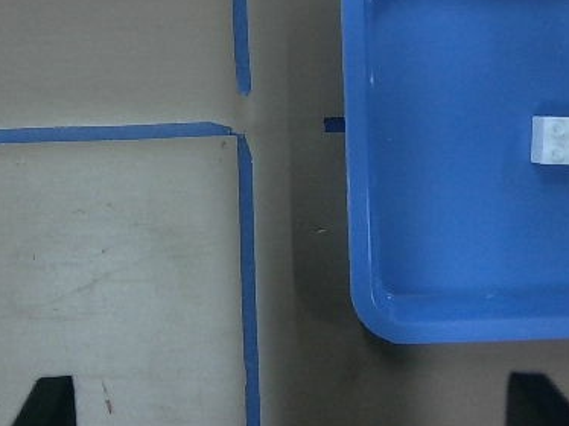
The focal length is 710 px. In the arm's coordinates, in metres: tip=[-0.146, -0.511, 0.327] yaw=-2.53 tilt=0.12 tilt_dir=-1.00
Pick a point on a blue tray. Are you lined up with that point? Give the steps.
Blue tray: at (476, 34)
Where the gripper would land: (260, 213)
Error right in the picture ~ 0.153 m
Error up in the picture ~ 0.122 m
Picture right, in the arm's axes = (cos(yaw), sin(yaw)) = (cos(-2.53), sin(-2.53)) = (-0.819, -0.574)
Picture up, in the arm's axes = (-sin(yaw), cos(yaw)) = (0.574, -0.819)
Move = error right * picture right + error up * picture up = 0.153 * (-0.819, -0.574) + 0.122 * (0.574, -0.819) = (-0.055, -0.188) m
Goal = tip + move = (-0.146, -0.511) + (-0.055, -0.188) = (-0.201, -0.699) m
Distance to move = sqrt((-0.055)**2 + (-0.188)**2) = 0.196 m
Lined up (within 0.02 m)? 0.196 >= 0.02, so no
